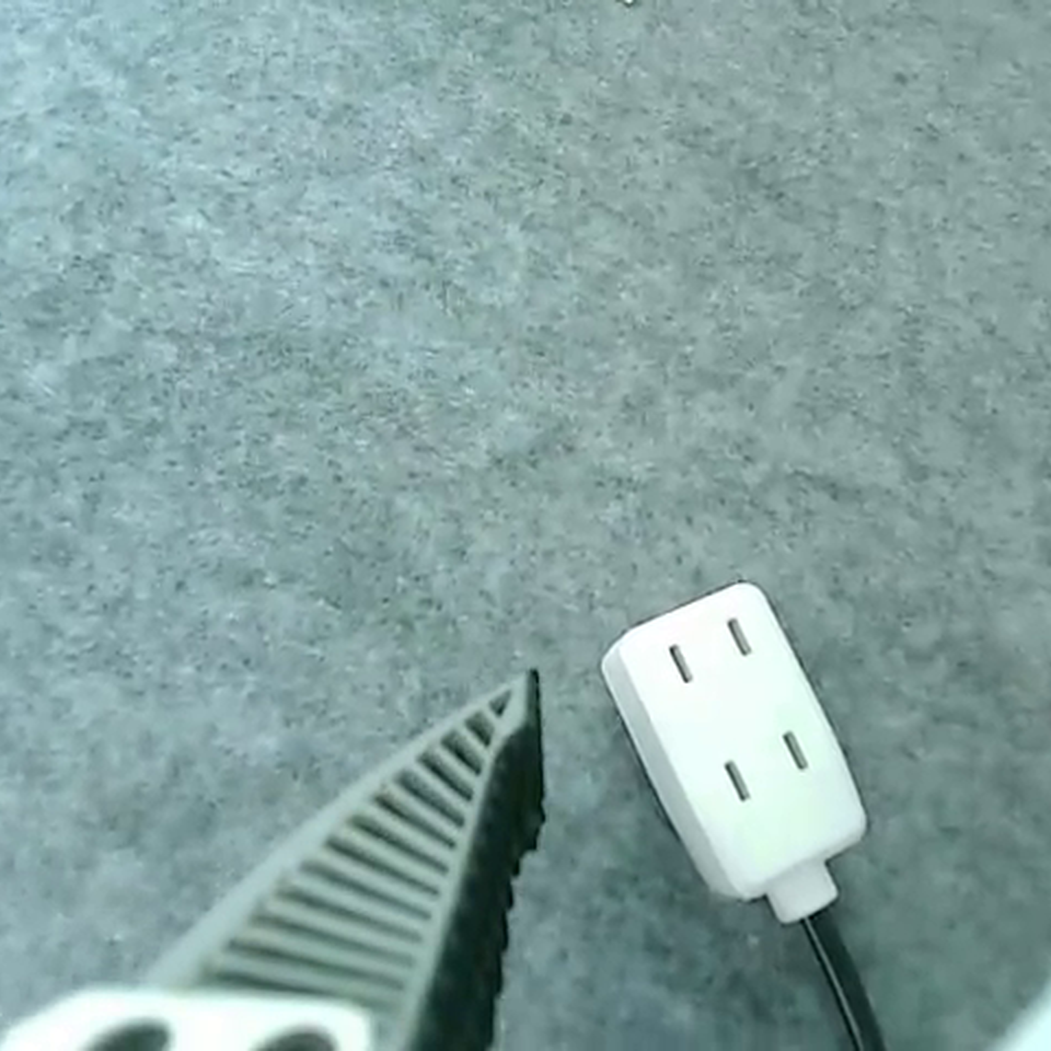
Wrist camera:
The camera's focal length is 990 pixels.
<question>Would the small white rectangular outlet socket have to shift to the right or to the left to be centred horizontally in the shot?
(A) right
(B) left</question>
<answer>B</answer>
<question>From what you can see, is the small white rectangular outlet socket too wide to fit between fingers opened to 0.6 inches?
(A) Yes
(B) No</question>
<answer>A</answer>
